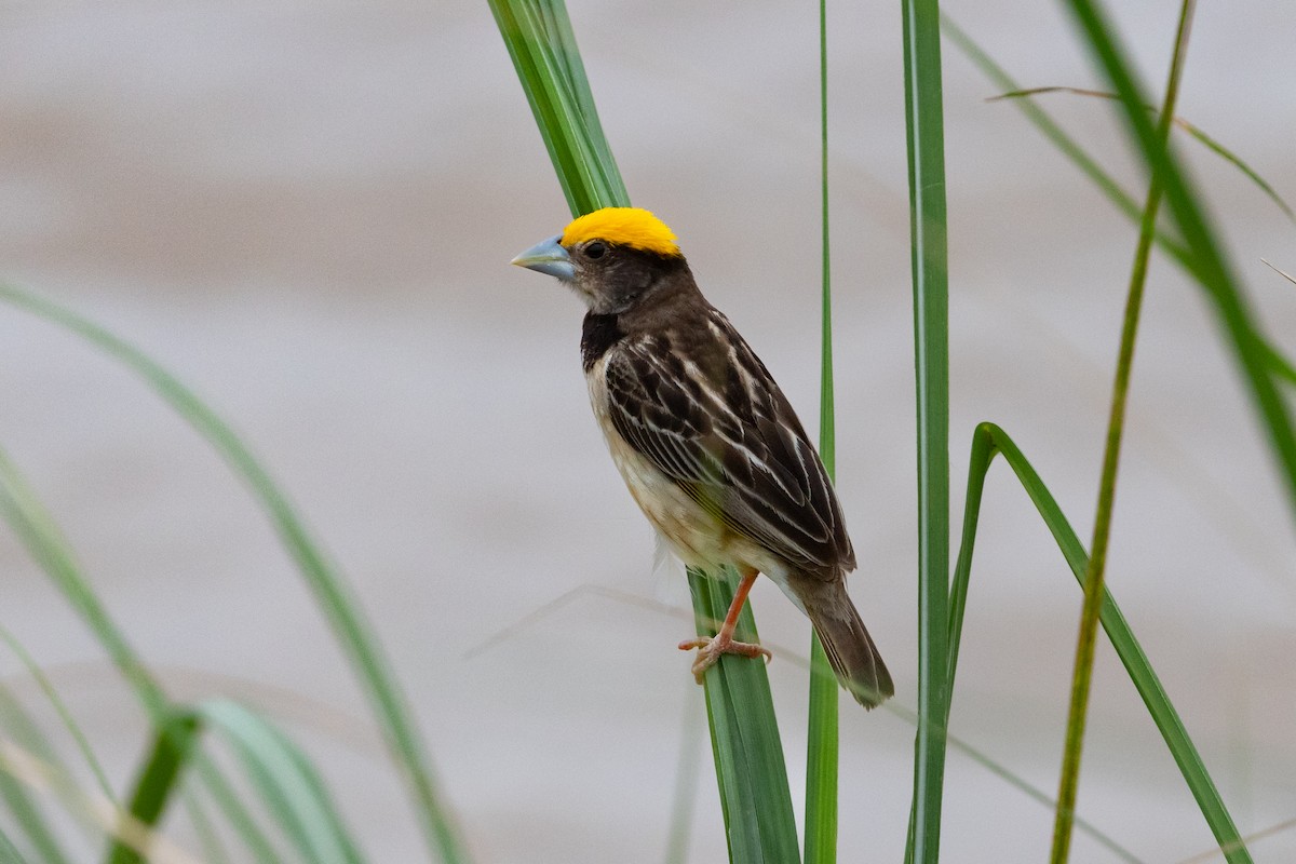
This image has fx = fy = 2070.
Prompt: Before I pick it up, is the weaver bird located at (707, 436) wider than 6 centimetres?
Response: no

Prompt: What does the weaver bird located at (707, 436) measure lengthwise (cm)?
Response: ~14.0 centimetres

